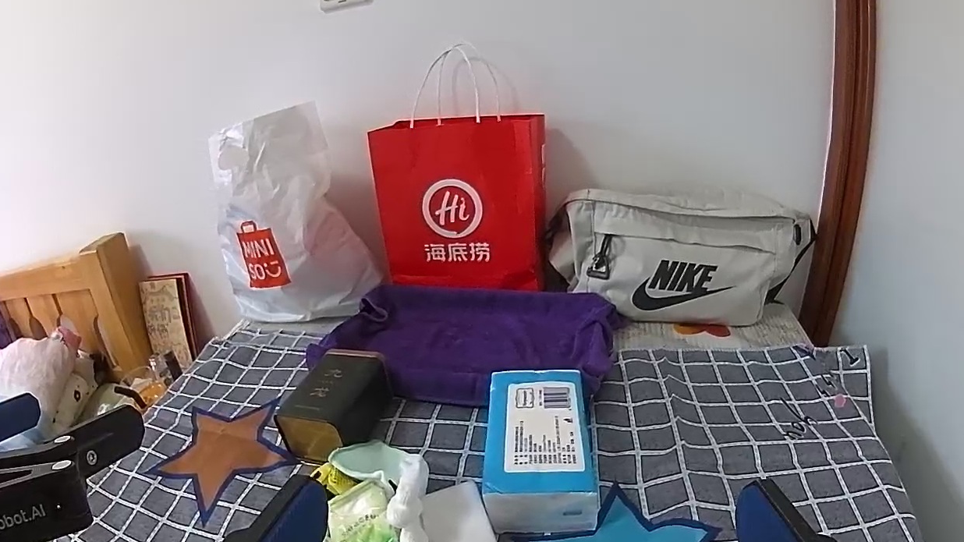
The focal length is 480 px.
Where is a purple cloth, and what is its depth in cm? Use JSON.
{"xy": [442, 341], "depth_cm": 63.0}
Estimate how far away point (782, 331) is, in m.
0.647
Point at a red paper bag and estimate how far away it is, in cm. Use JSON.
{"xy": [459, 185], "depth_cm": 61.6}
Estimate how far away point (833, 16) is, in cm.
53.1
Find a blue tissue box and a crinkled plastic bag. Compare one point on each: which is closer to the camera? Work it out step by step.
Blue tissue box: pixel (537, 453), depth ≈ 38.2 cm
Crinkled plastic bag: pixel (295, 263), depth ≈ 60.3 cm
Comparison: 38.2 < 60.3
Closer: blue tissue box
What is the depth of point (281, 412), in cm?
42.3
